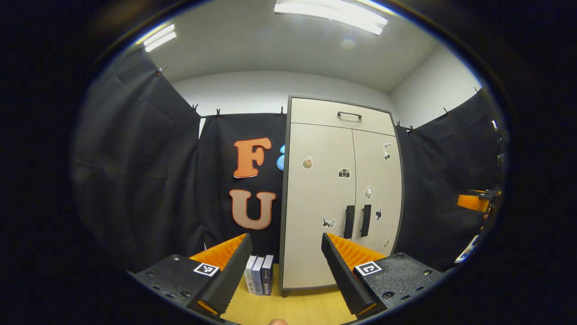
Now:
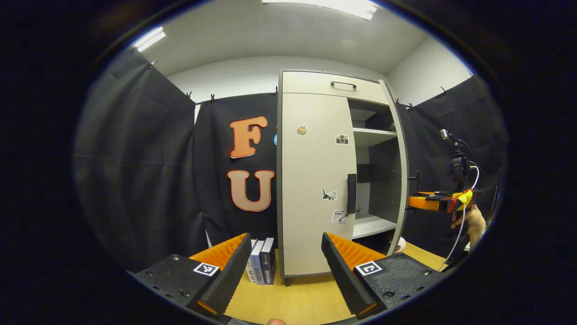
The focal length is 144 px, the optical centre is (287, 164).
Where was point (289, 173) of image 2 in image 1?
[293, 201]
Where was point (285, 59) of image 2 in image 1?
[291, 76]
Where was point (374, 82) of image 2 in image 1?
[379, 110]
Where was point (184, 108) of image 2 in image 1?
[189, 121]
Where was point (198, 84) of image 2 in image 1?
[203, 95]
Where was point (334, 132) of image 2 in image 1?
[337, 166]
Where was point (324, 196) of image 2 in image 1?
[324, 223]
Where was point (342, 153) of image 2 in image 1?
[343, 186]
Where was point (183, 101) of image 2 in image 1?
[189, 113]
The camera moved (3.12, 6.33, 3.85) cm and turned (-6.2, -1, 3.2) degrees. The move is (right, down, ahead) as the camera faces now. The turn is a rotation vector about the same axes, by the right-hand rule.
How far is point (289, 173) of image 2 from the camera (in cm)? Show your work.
In image 1: (293, 201)
Lens distortion: too large to triangulate
Depth by eye ≈ 44.4 cm
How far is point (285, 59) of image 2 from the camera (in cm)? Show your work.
In image 1: (291, 76)
Lens distortion: too large to triangulate
Depth by eye ≈ 145.4 cm
